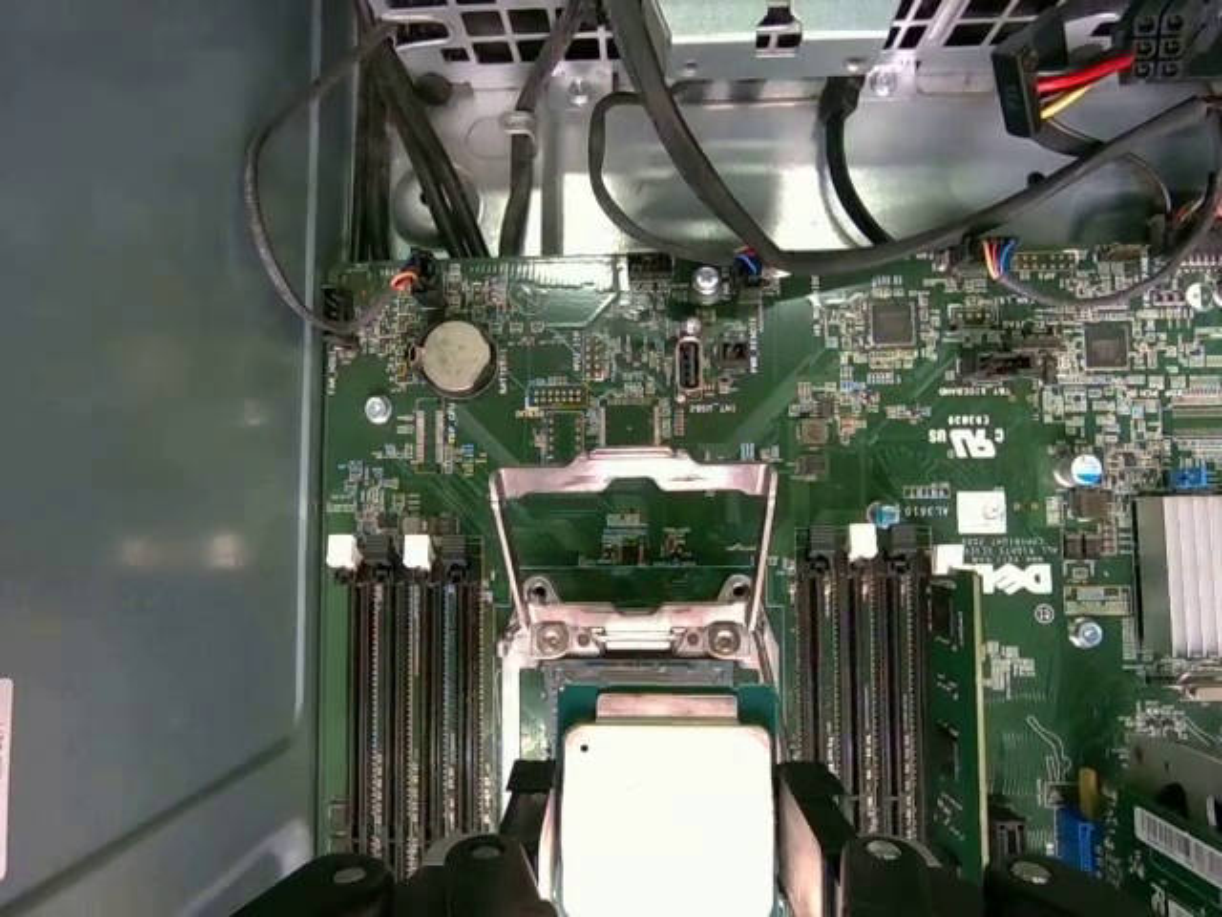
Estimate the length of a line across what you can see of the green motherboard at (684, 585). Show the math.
Actual size ≈ 22.3 cm
Endpoints: (325, 585), (1138, 585)
Apparent size = 1138 − 325 = 813 px
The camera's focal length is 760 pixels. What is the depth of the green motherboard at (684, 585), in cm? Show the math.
Depth = focal length × actual size ÷ apparent size = 760 × 22.3 ÷ 813 = 20.8 cm
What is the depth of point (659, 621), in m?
0.200
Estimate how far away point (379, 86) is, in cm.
23.0
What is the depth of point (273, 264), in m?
0.187
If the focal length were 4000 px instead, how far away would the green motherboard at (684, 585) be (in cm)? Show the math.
Depth = focal length × actual size ÷ apparent size = 4000 × 22.3 ÷ 813 = 109.7 cm
